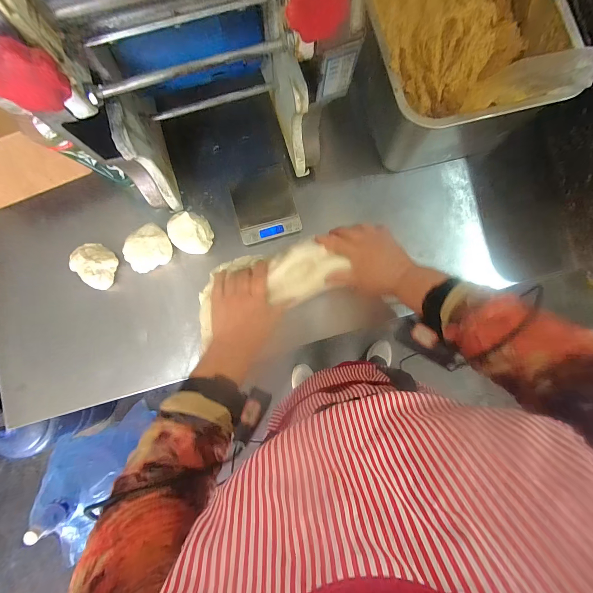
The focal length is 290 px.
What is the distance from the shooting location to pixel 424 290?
37.2 cm

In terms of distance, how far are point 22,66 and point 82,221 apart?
40.4 cm

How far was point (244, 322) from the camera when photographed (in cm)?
39.4

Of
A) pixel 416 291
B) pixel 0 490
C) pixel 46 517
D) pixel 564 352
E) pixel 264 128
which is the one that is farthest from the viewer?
pixel 0 490

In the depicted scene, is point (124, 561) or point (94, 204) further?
point (94, 204)

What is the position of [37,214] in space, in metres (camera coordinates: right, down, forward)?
(-0.457, -0.144, 0.506)

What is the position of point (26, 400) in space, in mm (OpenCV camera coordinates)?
(-445, 171, 472)

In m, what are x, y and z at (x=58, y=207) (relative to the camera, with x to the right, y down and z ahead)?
(-0.425, -0.158, 0.512)

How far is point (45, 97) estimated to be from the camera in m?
0.205

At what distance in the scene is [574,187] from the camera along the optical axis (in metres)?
0.470

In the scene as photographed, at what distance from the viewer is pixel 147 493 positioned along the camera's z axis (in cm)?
26.6

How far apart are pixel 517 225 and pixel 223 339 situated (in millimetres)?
617

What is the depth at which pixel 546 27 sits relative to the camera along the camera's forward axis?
0.402m

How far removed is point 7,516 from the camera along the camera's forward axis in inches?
47.77

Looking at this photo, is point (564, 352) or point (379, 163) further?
point (379, 163)

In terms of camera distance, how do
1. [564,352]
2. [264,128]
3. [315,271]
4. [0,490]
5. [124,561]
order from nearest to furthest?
[124,561] < [564,352] < [315,271] < [264,128] < [0,490]

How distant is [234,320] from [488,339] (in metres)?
0.302

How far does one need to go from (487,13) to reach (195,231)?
555 millimetres

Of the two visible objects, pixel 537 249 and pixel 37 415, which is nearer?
pixel 37 415

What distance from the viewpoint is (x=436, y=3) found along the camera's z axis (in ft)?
1.421

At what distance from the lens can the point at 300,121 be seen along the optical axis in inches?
15.75

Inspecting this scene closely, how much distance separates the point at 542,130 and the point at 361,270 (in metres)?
0.420

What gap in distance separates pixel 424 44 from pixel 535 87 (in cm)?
19.4
